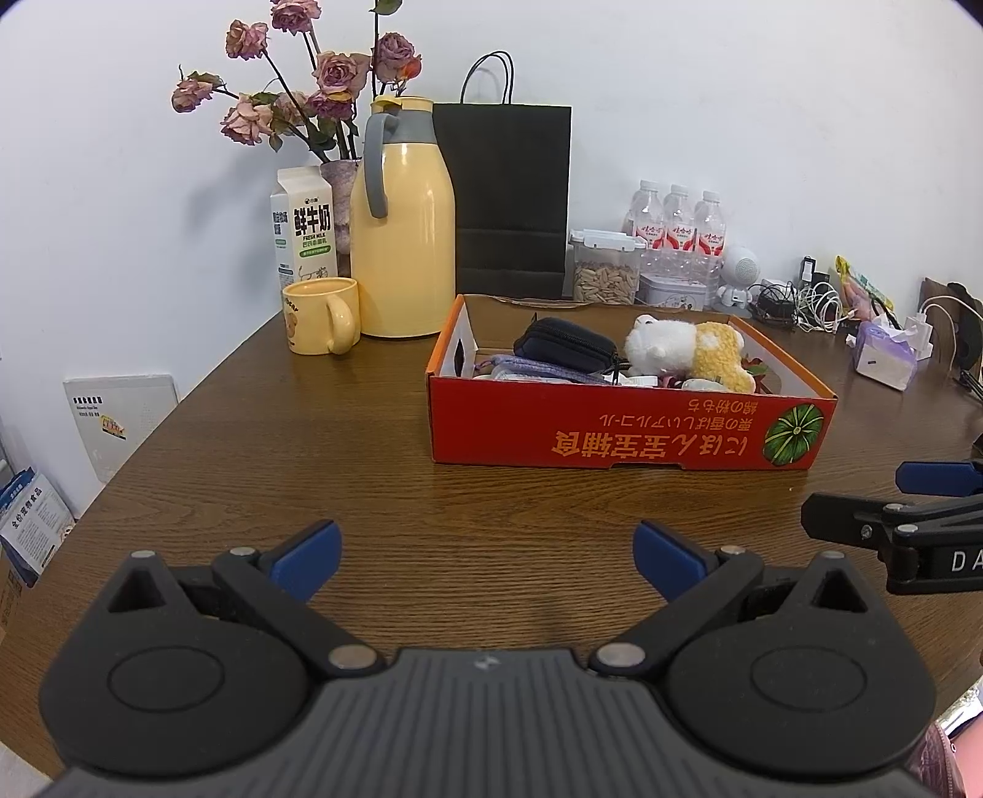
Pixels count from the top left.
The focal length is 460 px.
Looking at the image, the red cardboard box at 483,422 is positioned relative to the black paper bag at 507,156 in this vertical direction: down.
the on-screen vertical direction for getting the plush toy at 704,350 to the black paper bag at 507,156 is up
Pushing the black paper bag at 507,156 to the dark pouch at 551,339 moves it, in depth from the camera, closer
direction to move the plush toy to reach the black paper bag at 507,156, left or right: left
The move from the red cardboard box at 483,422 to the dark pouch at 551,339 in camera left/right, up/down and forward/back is 2.0 inches to the right, 2.5 inches up and 1.0 inches forward.
